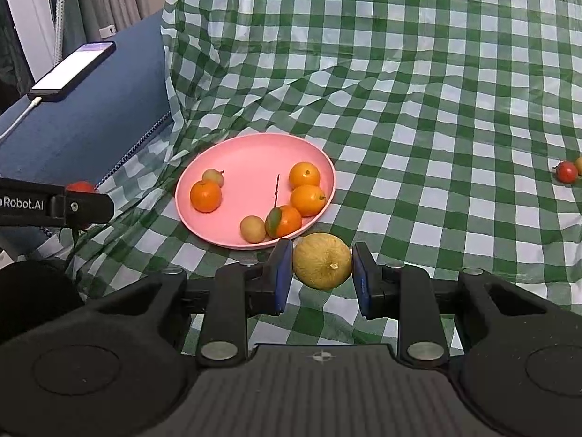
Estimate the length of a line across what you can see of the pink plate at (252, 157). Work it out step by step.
Real span ~ 20.0 cm
Opposite edges: (179, 219), (331, 161)
Span in the image = sqrt((331 - 179)**2 + (219 - 161)**2) = 163 px
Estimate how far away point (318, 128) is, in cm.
54.1
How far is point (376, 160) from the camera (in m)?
0.484
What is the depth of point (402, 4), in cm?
62.2
